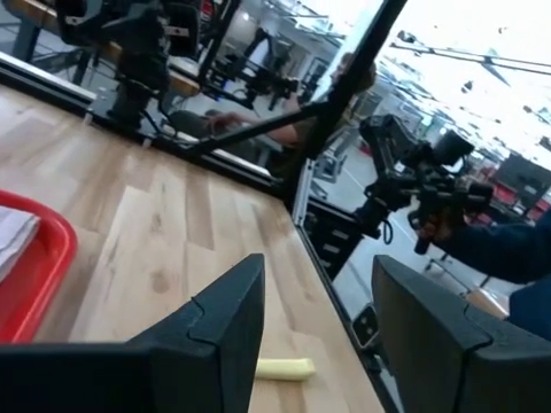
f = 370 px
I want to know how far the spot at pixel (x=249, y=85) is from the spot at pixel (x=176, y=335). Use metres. 2.030 metres.
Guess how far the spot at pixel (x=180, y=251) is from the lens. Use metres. 0.472 metres.
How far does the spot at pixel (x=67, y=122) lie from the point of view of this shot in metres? 0.648 metres.
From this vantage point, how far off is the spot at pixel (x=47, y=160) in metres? 0.511 metres.
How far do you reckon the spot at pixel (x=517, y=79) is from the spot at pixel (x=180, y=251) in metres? 4.221 metres.
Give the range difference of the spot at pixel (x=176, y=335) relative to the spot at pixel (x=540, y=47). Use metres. -3.380 metres.
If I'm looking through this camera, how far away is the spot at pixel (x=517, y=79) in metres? 3.583 metres.
